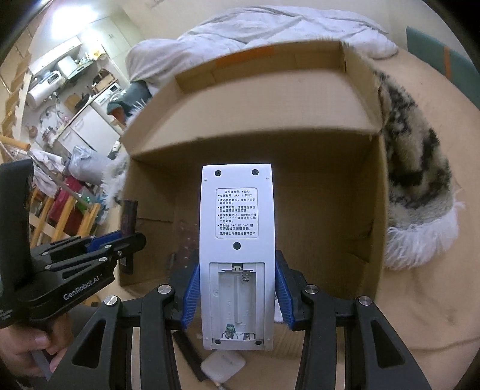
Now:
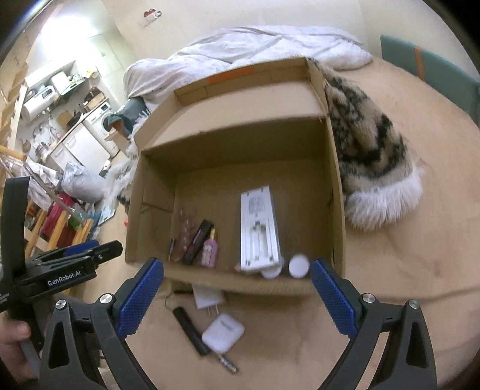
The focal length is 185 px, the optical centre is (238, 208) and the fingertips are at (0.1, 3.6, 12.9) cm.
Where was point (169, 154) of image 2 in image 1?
[166, 158]
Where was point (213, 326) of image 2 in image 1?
[213, 357]
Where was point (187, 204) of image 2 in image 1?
[189, 217]
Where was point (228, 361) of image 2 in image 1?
[225, 389]
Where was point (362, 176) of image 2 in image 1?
[398, 204]
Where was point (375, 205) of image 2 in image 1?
[410, 247]
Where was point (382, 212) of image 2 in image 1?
[416, 256]
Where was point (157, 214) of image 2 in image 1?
[154, 227]
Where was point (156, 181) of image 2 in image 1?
[151, 191]
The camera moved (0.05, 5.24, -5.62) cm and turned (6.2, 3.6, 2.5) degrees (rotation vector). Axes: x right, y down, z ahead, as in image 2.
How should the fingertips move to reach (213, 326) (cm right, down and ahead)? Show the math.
Same point in image 1: (213, 357)
Lens distortion: too large to triangulate
Estimated depth ≈ 19.5 cm
Right of the camera ≈ -3.2 cm
Down from the camera ≈ 14.7 cm
From the fingertips = (right, down, depth) - fingertips = (-3.2, 14.7, 19.5) - (0.1, 3.6, 12.9) = (-3.3, 11.1, 6.6) cm
If I closed now, would that point be between the fingertips? no
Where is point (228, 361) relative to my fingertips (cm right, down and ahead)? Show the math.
Same point in image 1: (225, 389)
Lens distortion: too large to triangulate
Estimated depth ≈ 18.1 cm
Right of the camera ≈ -1.4 cm
Down from the camera ≈ 20.3 cm
From the fingertips = (right, down, depth) - fingertips = (-1.4, 20.3, 18.1) - (0.1, 3.6, 12.9) = (-1.5, 16.7, 5.2) cm
If I closed now, would that point be between the fingertips? no
